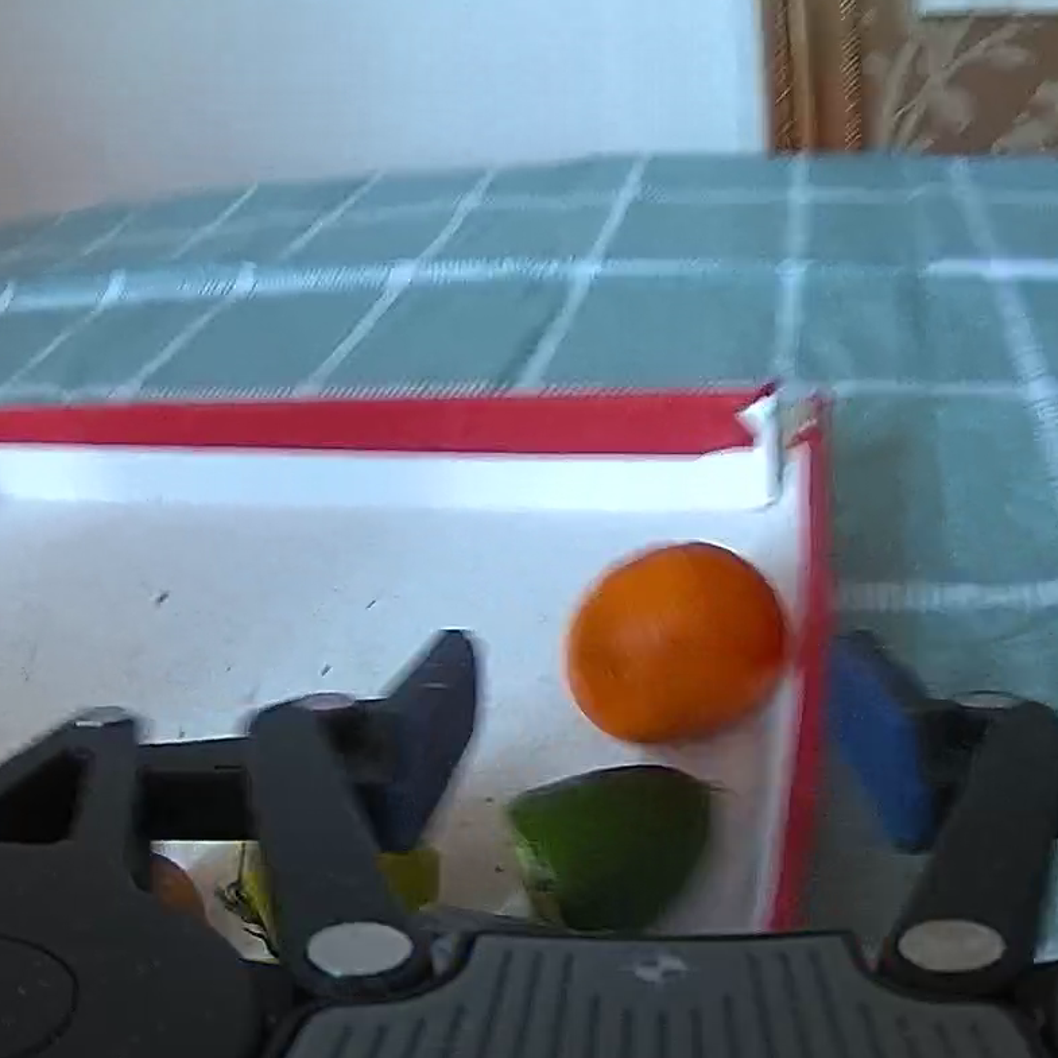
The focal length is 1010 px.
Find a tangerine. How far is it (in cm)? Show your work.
Location: (674, 639)
Edge pixels: (563, 654), (789, 632)
Apparent size = √((789 − 563)² + (654 − 632)²) = 227 px
Physical size ≈ 4.5 cm
Depth = focal length × physical size / apparent size = 1010 × 4.5 / 227 = 20.0 cm
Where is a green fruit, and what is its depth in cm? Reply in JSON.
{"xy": [613, 843], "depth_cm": 16.0}
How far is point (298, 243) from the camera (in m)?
0.524
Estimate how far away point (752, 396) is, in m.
0.270
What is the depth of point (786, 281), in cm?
42.1
